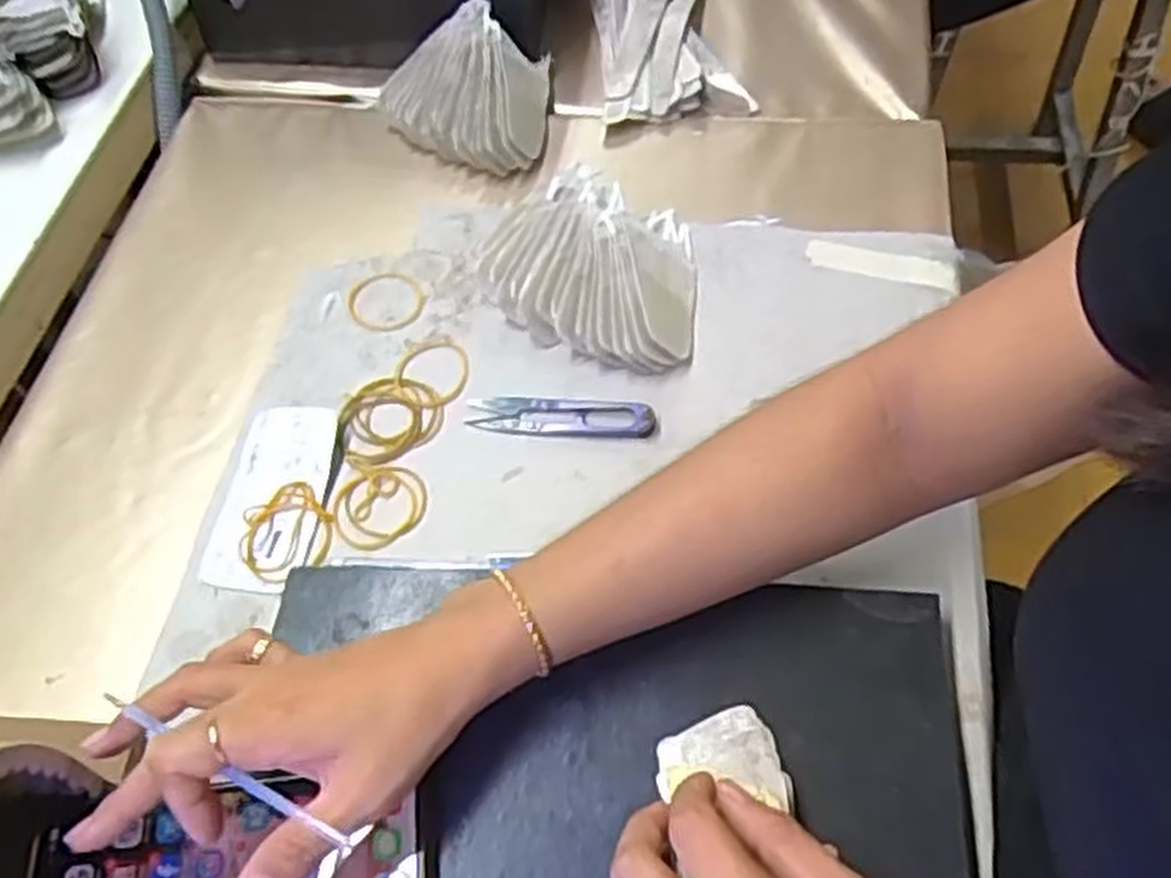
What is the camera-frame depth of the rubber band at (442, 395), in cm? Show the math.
Edge pixels: (409, 350), (464, 389)
Physical span across the view ≈ 3.8 cm
Span in the image = √((464 - 409)² + (389 - 350)²) = 67 px
Focal length ≈ 960 px
Depth = focal length · physical span / span in the image = 960 · 3.8 / 67 = 54.4 cm
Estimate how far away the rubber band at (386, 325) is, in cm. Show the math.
Edge pixels: (346, 299), (426, 299)
Physical span across the view ≈ 4.9 cm
Span in the image = 426 - 346 = 80 px
Depth = focal length · physical span / span in the image = 960 · 4.9 / 80 = 58.8 cm
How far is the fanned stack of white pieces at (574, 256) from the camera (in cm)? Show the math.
Edge pixels: (491, 234), (693, 352)
Physical span across the view ≈ 13.7 cm
Span in the image = √((693 - 491)² + (352 - 234)²) = 234 px
Depth = focal length · physical span / span in the image = 960 · 13.7 / 234 = 56.2 cm
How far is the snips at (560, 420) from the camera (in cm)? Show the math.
Edge pixels: (465, 420), (657, 428)
Physical span across the view ≈ 10.4 cm
Span in the image = √((657 - 465)² + (428 - 420)²) = 192 px
Depth = focal length · physical span / span in the image = 960 · 10.4 / 192 = 52.0 cm
